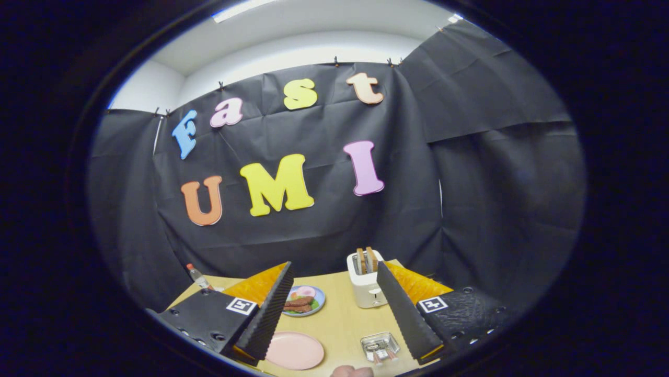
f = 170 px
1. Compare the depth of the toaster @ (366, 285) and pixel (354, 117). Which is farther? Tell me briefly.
Comparing pixel (354, 117) and the toaster @ (366, 285), the more distant object is pixel (354, 117).
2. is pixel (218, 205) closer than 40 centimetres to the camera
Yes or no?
no
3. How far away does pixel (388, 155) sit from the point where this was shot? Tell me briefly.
The z-distance from the camera to pixel (388, 155) is 0.866 metres.
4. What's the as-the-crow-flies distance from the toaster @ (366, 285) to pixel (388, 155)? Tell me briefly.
The straight-line distance between the toaster @ (366, 285) and pixel (388, 155) is 0.728 metres.
